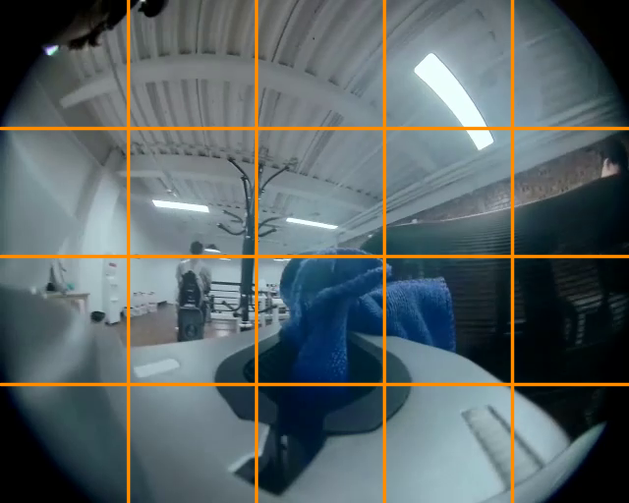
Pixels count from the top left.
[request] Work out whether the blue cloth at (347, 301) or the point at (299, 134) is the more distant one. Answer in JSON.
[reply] {"estimate": "point at (299, 134)"}
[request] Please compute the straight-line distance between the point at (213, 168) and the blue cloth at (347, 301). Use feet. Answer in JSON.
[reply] {"estimate_ft": 9.3}
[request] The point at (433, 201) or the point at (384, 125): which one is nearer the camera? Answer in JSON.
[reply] {"estimate": "point at (384, 125)"}
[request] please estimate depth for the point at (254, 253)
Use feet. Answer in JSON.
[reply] {"estimate_ft": 2.0}
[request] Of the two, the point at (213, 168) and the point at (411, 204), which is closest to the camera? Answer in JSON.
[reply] {"estimate": "point at (213, 168)"}
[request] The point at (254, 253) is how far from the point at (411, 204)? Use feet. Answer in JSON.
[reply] {"estimate_ft": 9.5}
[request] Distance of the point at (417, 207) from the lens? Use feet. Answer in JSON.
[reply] {"estimate_ft": 7.7}
